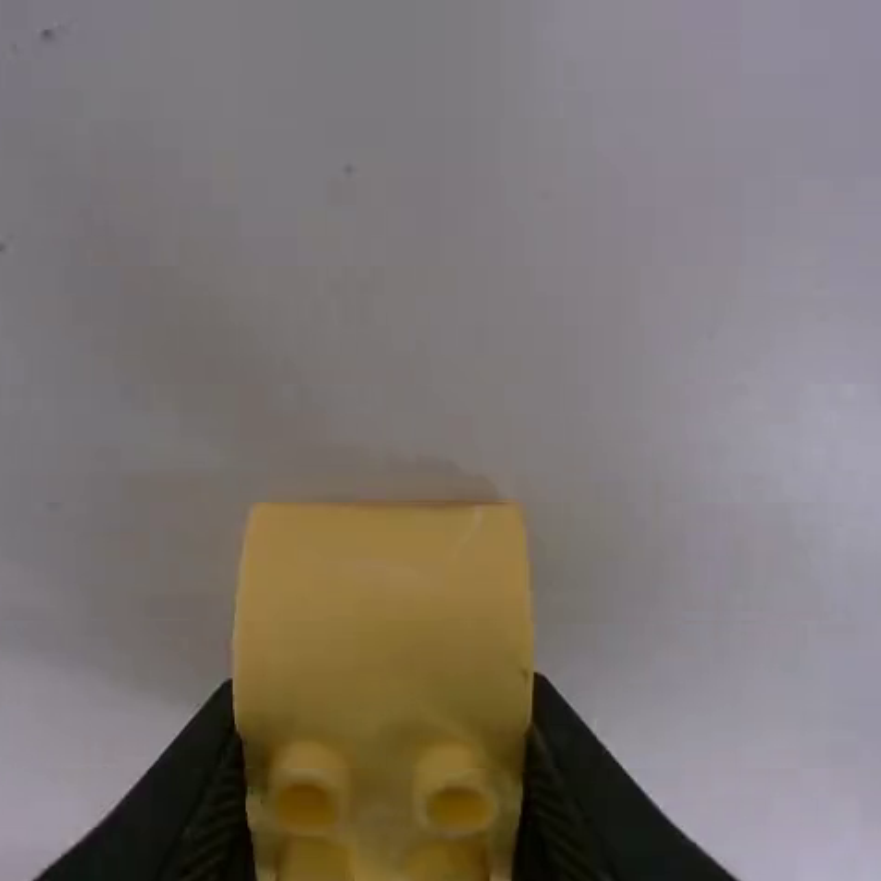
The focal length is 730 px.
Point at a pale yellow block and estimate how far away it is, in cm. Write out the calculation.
Pixel: (383, 628)
Opposite edges: (235, 695), (531, 695)
Size in pixels = 531 - 235 = 296 px
True size ≈ 3.2 cm
Depth = focal length × true size / size in pixels = 730 × 3.2 / 296 = 7.9 cm
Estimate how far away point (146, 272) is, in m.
0.07
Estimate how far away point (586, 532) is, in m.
0.09
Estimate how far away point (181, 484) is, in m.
0.09
